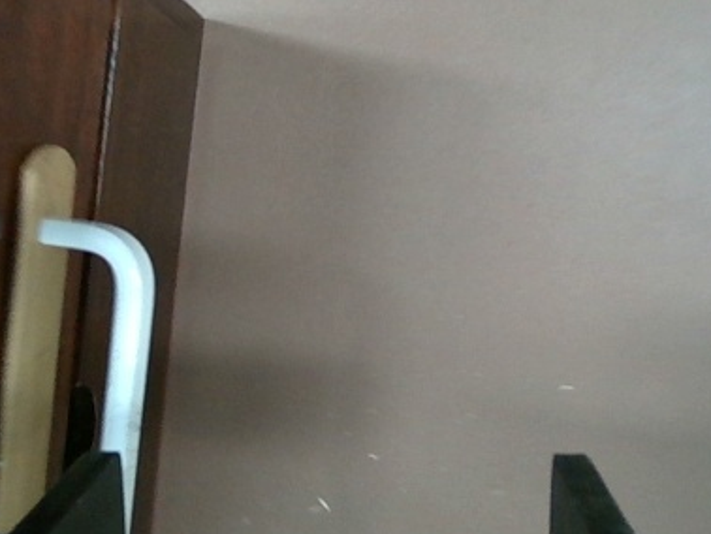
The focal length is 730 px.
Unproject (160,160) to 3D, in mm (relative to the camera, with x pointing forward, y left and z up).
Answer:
(316, 84, 46)

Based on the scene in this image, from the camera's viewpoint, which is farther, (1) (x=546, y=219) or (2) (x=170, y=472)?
(2) (x=170, y=472)

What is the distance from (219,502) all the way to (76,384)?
0.526ft

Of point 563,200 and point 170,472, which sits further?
point 170,472

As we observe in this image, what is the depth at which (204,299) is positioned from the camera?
0.368 meters

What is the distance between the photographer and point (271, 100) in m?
0.354

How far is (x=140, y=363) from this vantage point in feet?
0.707

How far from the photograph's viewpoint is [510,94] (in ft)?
1.130

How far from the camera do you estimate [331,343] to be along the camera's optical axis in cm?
36.5

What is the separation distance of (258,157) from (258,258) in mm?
50

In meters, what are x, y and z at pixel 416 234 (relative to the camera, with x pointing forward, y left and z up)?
(0.356, -0.030, 0.016)

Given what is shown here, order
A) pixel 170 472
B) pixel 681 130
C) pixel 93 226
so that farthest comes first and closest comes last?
pixel 170 472 > pixel 681 130 > pixel 93 226

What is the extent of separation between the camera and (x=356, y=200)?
356mm

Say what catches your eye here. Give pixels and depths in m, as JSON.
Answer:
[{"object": "handle", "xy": [130, 361], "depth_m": 0.213}]

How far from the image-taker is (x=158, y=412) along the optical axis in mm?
371

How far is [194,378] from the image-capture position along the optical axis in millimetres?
373

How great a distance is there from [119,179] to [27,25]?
8.6cm

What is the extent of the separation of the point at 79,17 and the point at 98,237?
0.071 m
